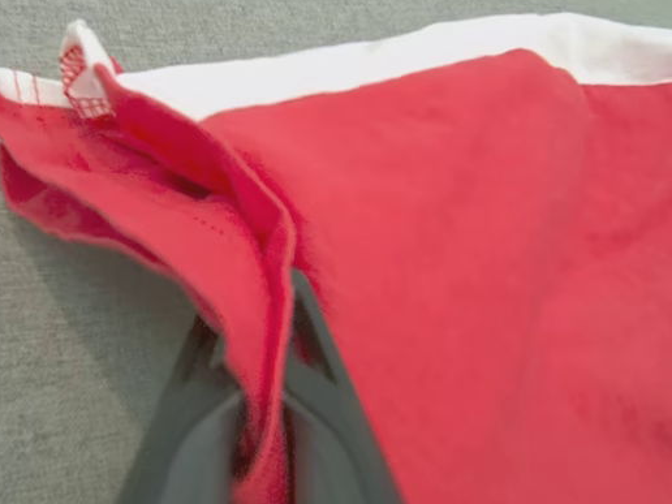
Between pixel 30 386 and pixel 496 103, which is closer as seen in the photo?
pixel 30 386

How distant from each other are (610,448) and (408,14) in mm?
180

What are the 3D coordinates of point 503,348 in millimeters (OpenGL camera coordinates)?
(38, -22, -153)

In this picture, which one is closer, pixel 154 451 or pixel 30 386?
pixel 154 451

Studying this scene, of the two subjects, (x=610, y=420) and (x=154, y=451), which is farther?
(x=610, y=420)

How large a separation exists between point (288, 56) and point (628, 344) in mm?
132

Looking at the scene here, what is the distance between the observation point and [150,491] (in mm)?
63

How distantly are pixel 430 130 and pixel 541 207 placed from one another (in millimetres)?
36

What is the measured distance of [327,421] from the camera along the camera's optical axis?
0.075 m

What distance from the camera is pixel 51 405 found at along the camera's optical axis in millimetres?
127

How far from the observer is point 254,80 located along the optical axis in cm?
18.9

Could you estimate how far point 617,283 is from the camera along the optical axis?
7.87 inches

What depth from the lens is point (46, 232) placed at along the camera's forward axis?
0.136m

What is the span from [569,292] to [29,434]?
0.481 feet

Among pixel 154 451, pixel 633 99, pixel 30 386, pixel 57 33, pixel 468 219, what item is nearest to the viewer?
pixel 154 451

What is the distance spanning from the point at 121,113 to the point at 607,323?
0.464 feet

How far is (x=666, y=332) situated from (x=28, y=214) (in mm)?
174

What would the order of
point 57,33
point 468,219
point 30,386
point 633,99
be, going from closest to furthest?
point 30,386, point 468,219, point 57,33, point 633,99

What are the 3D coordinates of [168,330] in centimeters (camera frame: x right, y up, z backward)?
(-4.0, -1.9, -14.8)

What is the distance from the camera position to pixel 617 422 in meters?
0.171

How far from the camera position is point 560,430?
162mm

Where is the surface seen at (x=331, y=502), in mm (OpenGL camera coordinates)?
(-1, -26, -67)

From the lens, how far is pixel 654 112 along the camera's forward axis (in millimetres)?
237
